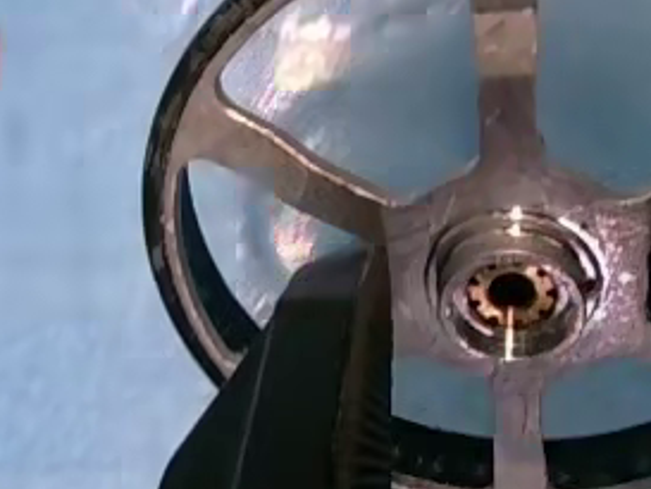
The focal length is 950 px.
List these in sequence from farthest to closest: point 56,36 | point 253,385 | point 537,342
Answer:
point 56,36, point 537,342, point 253,385

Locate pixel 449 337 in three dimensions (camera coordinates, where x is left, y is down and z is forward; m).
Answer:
(-0.014, 0.010, 0.101)

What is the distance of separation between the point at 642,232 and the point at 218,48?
46 mm

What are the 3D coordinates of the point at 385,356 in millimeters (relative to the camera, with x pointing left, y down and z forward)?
(-6, 10, 85)

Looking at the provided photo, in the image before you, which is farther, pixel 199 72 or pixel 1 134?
pixel 1 134

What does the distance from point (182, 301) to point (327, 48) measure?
2.67 inches

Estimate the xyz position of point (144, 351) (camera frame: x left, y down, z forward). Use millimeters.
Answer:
(31, 19, 171)

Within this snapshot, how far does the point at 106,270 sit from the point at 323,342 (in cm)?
9.8

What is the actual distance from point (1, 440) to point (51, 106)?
0.194 feet

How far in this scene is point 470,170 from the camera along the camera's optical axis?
9.2 centimetres

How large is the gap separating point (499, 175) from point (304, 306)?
0.92 inches

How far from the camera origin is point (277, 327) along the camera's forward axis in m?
0.083

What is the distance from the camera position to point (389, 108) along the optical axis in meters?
0.160

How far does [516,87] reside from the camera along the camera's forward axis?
8.6cm

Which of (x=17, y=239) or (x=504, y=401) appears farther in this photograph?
(x=17, y=239)

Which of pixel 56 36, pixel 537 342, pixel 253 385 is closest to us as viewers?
pixel 253 385

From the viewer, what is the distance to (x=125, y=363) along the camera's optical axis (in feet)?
0.562

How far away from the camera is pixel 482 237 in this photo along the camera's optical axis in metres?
0.095

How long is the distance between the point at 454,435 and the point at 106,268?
8.1 centimetres

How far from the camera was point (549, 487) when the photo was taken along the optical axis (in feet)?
0.347

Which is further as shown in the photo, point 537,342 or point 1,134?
point 1,134

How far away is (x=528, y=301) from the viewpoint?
0.097 meters

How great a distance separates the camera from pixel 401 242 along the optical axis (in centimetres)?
9.8
